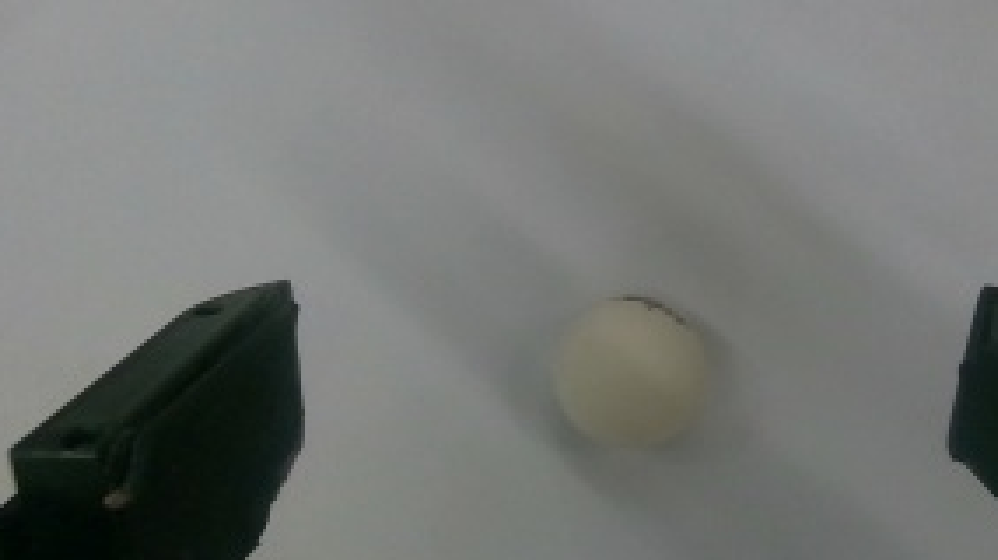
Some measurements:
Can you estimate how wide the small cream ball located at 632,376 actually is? 1.6 inches.
